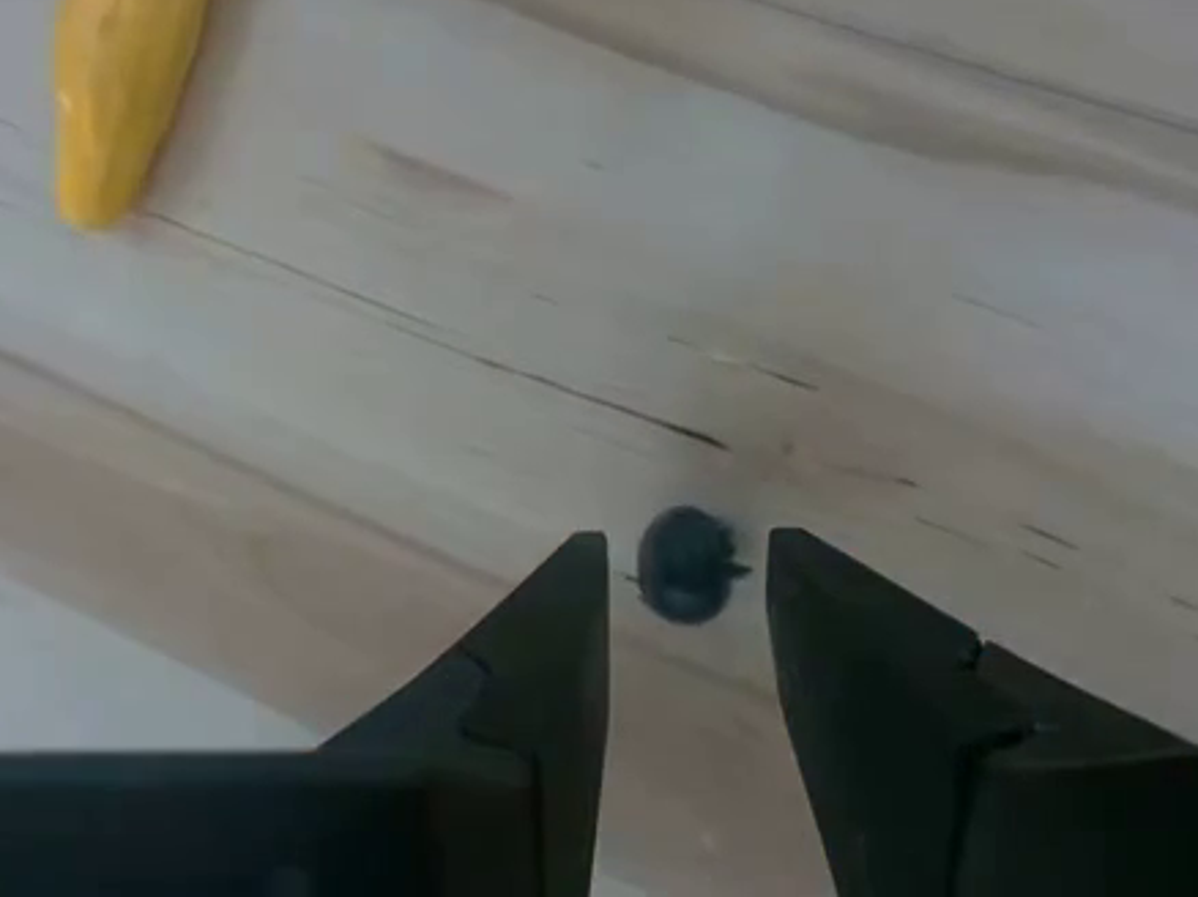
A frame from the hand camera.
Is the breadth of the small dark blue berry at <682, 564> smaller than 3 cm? Yes
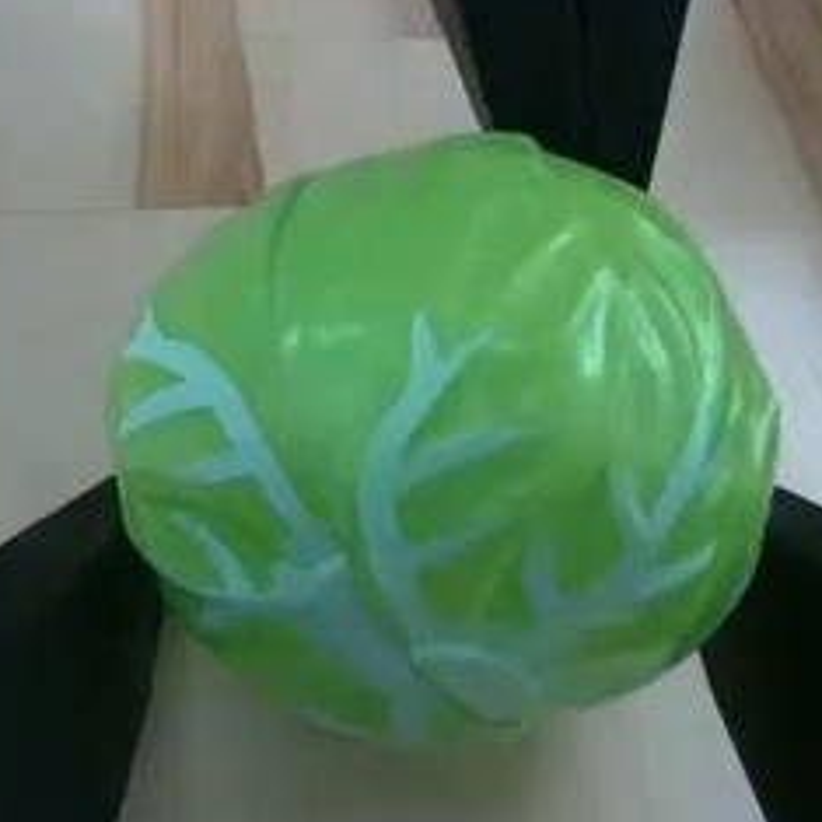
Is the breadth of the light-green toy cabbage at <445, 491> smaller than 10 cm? Yes
